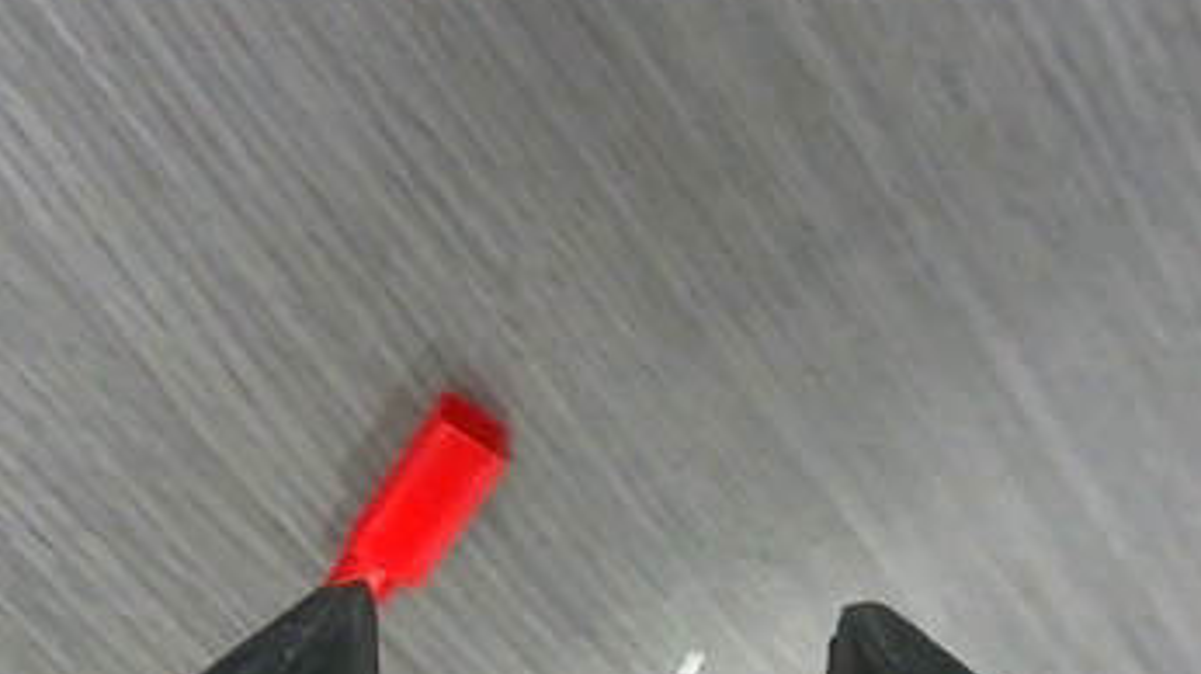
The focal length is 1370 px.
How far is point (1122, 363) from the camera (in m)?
0.191
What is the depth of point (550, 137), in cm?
17.8
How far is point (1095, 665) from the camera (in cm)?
20.8
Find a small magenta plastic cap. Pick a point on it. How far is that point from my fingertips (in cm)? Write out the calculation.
Where the fingertips would meet: pixel (588, 609), depth ≈ 14.9 cm
Small magenta plastic cap: pixel (449, 467), depth ≈ 18.1 cm
Ahead = object depth - fingertip depth = 18.1 - 14.9 = 3.2 cm
Right of the fingertips ≈ -1.9 cm
Down from the fingertips ≈ -1.5 cm
Distance = √(ahead² + right² + down²) = √(3.2² + (-1.9)² + (-1.5)²) = 4.0 cm
